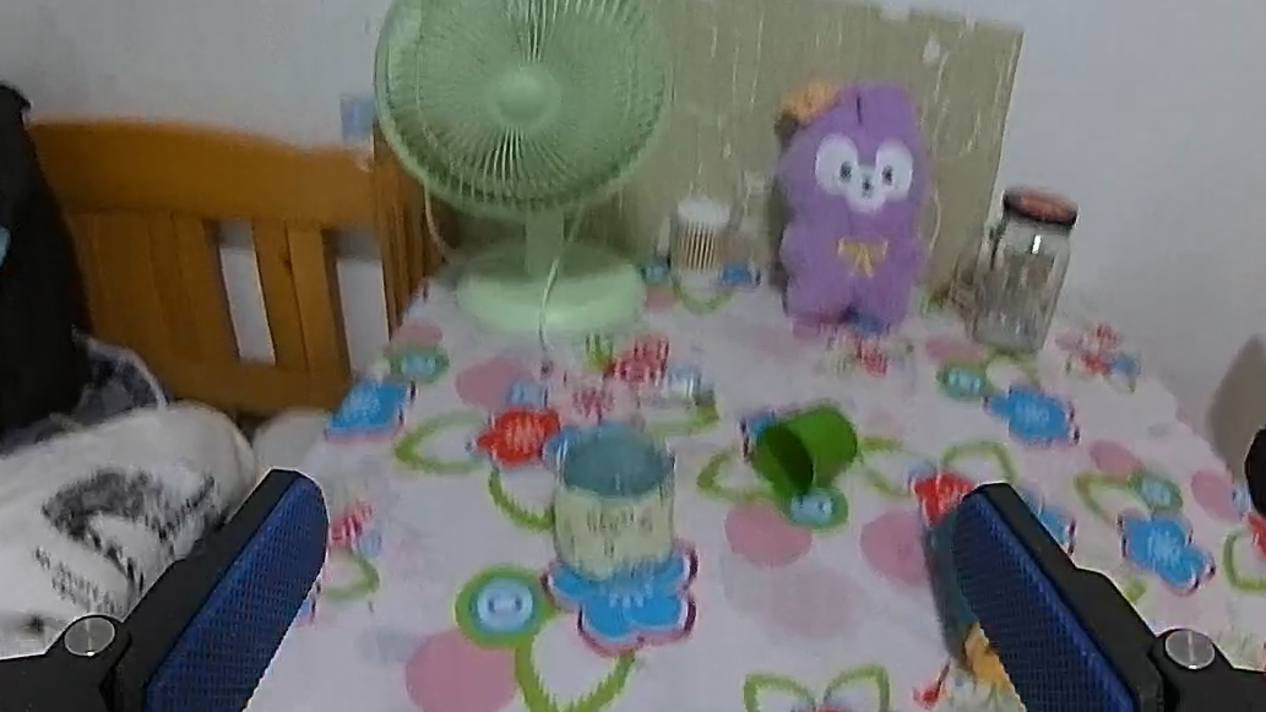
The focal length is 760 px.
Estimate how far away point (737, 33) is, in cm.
68.4
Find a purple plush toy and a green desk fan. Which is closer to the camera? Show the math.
Purple plush toy: pixel (854, 166), depth ≈ 64.7 cm
Green desk fan: pixel (520, 60), depth ≈ 49.5 cm
Compare the depths: 49.5 < 64.7
Closer to the camera: green desk fan
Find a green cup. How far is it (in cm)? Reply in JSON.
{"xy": [807, 447], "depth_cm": 46.5}
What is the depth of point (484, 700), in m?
0.309
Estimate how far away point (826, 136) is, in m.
0.658
